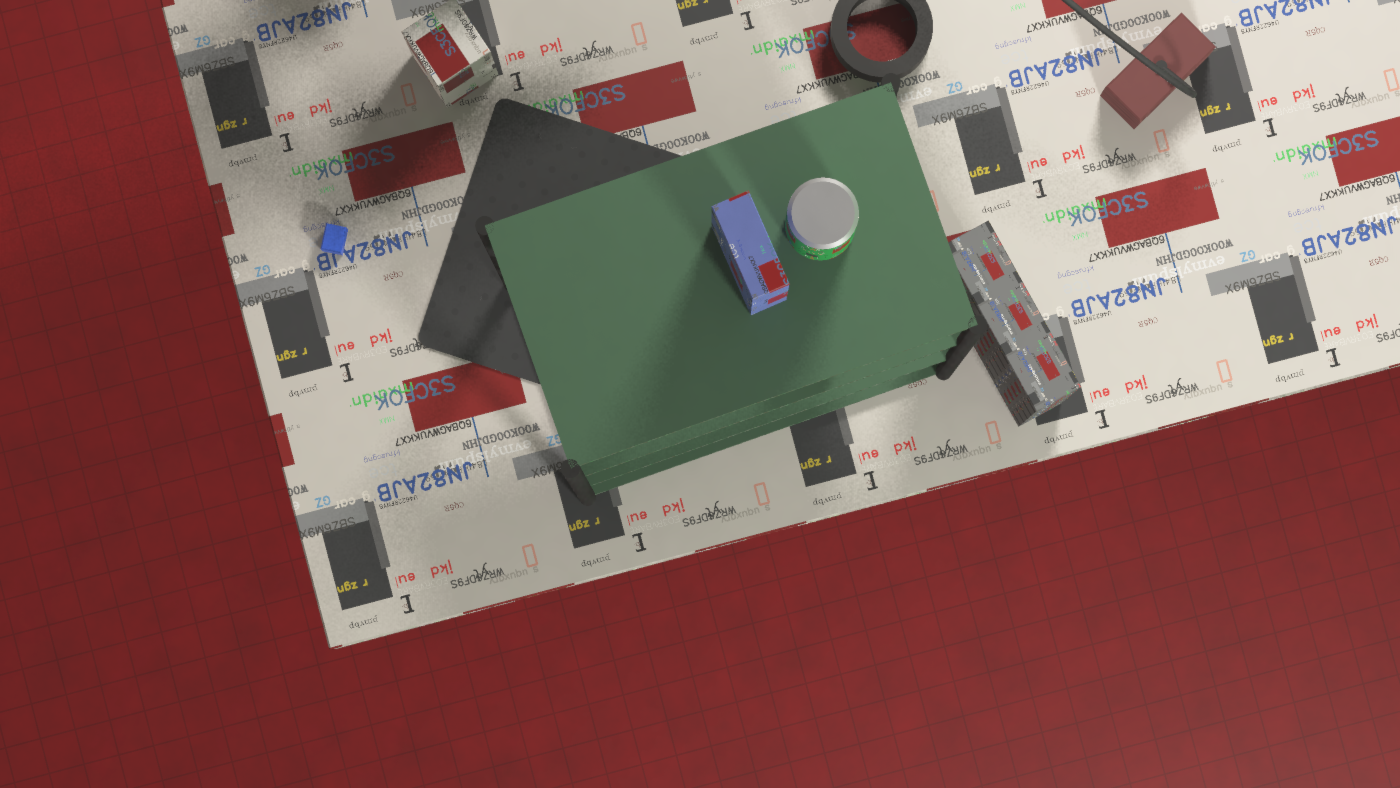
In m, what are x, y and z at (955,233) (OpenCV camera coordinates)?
(0.276, -0.173, 5.222)

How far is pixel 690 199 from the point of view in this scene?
4.56m

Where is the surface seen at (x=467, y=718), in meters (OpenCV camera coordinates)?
(-0.287, 0.400, 5.973)

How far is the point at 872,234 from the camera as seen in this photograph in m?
4.55

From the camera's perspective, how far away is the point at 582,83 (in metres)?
5.23

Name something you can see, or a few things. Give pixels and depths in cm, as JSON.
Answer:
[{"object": "box", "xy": [1011, 328], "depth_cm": 493.1}]

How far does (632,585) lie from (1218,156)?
3.637ft

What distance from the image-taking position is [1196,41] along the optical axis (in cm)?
515.8

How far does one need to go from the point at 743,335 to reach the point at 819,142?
196mm

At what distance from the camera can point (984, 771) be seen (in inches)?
234.97

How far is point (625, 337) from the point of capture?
4549 mm

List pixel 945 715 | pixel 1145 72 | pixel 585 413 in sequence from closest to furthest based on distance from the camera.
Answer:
pixel 585 413
pixel 1145 72
pixel 945 715

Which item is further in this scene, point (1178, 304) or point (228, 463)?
point (228, 463)

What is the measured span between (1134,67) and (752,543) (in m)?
1.06

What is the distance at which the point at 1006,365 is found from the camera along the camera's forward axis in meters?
4.97

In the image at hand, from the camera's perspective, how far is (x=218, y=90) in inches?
206.04

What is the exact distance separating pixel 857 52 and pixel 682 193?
0.68m

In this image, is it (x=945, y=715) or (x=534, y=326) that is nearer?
(x=534, y=326)
